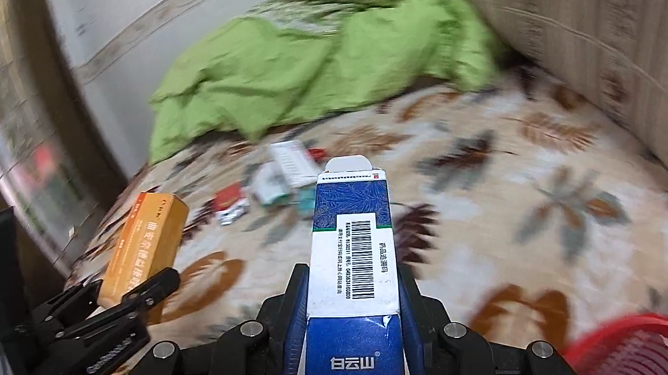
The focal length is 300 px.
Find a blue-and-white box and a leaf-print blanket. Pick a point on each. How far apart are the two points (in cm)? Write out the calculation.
Blue-and-white box: at (353, 372), depth ≈ 8.6 cm
Leaf-print blanket: at (534, 217), depth ≈ 28.8 cm
Gap in the image plane ≈ 20.8 cm
Depth gap = 28.8 - 8.6 = 20.2 cm
Total distance = √(gap in the image plane² + depth gap²) = √(20.8² + 20.2²) = 29.0 cm
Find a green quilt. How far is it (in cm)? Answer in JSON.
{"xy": [316, 50], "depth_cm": 70.2}
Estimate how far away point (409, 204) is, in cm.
37.9
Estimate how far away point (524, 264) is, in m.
0.248
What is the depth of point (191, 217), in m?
0.517
